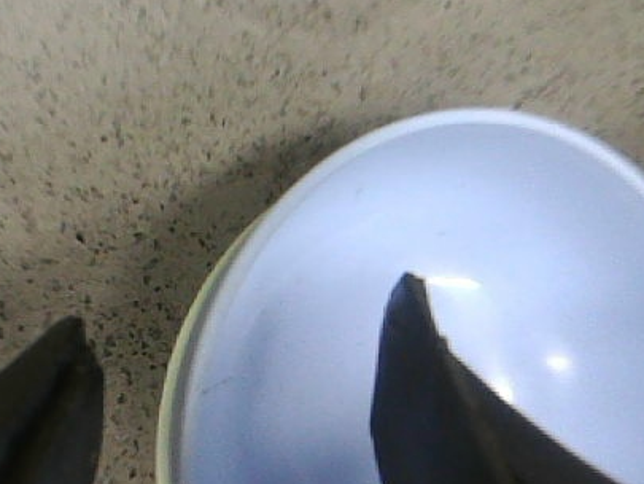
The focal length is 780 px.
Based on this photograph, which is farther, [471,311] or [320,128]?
[320,128]

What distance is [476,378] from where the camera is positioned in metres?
0.10

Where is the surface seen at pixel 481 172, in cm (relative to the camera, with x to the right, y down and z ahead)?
(3.6, -1.6, 18.3)

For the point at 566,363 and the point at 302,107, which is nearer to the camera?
the point at 566,363

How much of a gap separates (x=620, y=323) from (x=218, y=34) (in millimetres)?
137

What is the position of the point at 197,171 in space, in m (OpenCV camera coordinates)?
(-0.036, -0.021, 0.226)

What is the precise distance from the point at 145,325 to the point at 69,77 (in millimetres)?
75

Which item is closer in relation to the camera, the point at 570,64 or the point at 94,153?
the point at 94,153

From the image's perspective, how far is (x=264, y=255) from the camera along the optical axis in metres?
0.18

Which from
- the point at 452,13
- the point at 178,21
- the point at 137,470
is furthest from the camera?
the point at 452,13

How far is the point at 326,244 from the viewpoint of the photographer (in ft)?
0.63

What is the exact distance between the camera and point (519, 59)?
0.855ft

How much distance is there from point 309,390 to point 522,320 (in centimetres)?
5.9

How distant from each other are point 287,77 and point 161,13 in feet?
0.14

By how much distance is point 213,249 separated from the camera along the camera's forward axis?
223 millimetres

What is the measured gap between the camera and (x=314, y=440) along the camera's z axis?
199 millimetres

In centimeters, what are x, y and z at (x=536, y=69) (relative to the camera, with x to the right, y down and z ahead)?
(7.0, -5.6, 26.2)

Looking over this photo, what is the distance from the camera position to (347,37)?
0.808ft

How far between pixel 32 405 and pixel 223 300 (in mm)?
66

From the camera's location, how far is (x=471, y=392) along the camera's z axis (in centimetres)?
10.0

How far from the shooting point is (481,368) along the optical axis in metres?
0.22

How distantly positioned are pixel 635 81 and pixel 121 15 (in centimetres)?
16.9

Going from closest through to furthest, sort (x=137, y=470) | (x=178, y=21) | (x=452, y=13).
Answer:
(x=137, y=470) → (x=178, y=21) → (x=452, y=13)
